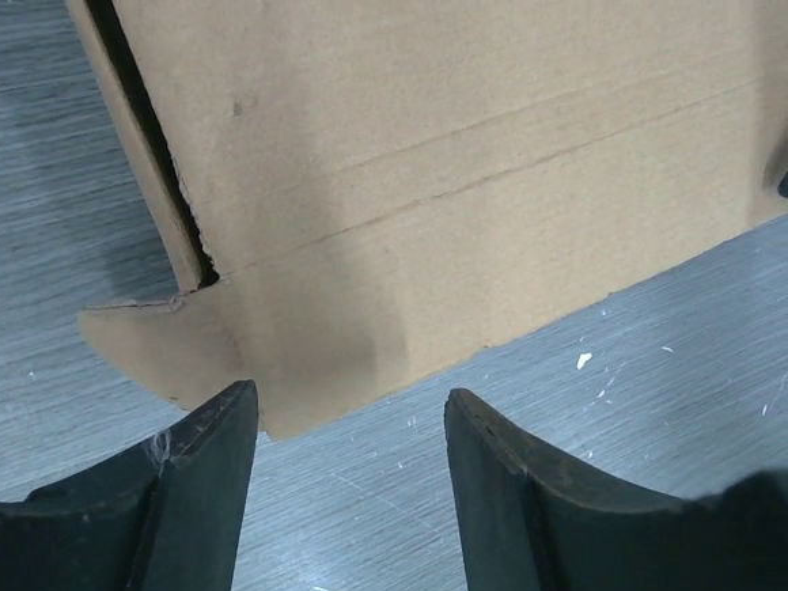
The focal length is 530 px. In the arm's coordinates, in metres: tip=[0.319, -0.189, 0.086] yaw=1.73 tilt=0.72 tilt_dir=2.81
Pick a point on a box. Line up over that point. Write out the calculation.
Box: at (387, 186)
Where the gripper would land: (332, 376)
Offset right in the picture ~ 0.015 m
Offset up in the picture ~ 0.055 m
Picture right, in the arm's axes = (cos(yaw), sin(yaw)) = (cos(1.73), sin(1.73)) = (-0.159, 0.987)
Picture up, in the arm's axes = (-sin(yaw), cos(yaw)) = (-0.987, -0.159)
Move = offset right * picture right + offset up * picture up = 0.015 * (-0.159, 0.987) + 0.055 * (-0.987, -0.159) = (-0.057, 0.006) m
Target = tip + move = (0.319, -0.189) + (-0.057, 0.006) = (0.262, -0.183) m
Length of the move = sqrt((-0.057)**2 + 0.006**2) = 0.057 m
Lined up before moving (within 0.02 m)? 0.057 >= 0.02, so no
